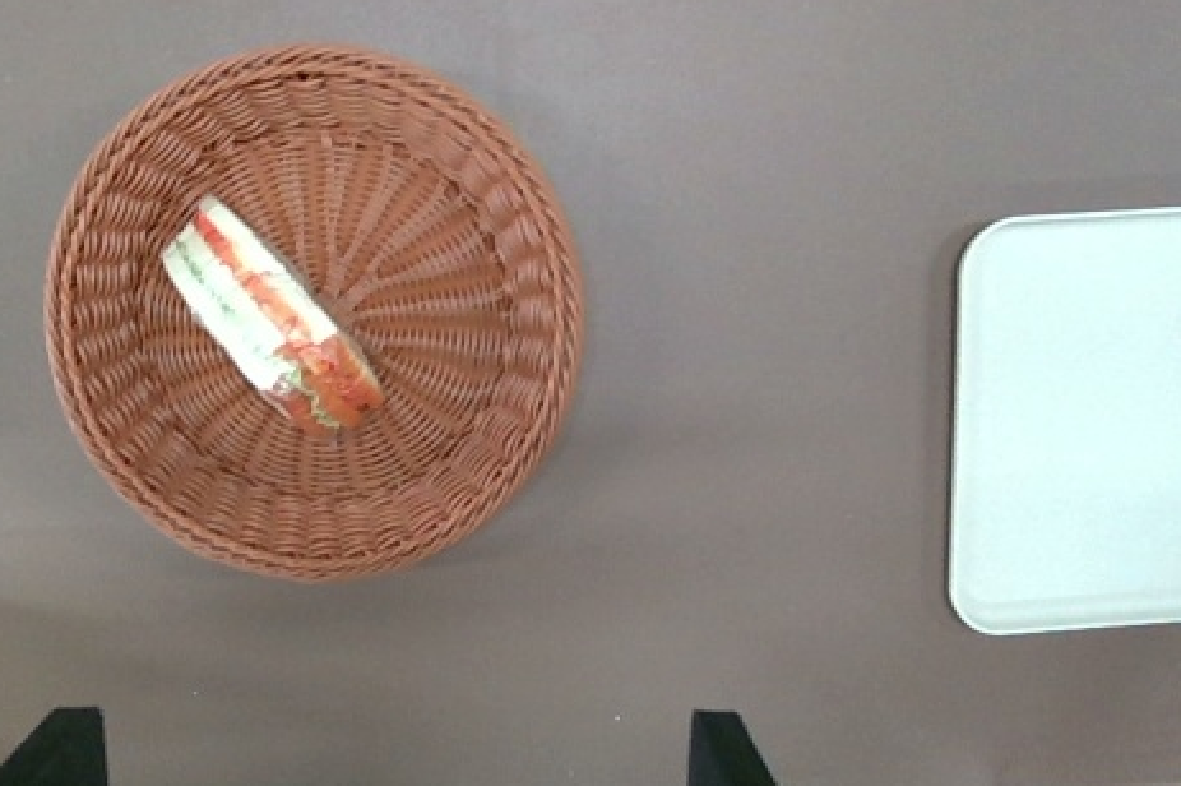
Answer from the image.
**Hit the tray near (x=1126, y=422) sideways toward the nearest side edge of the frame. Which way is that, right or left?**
right

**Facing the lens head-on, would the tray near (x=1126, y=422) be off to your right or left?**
left

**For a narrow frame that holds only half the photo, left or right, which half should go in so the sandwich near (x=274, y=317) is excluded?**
right

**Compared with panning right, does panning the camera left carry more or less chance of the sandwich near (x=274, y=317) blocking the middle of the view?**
more

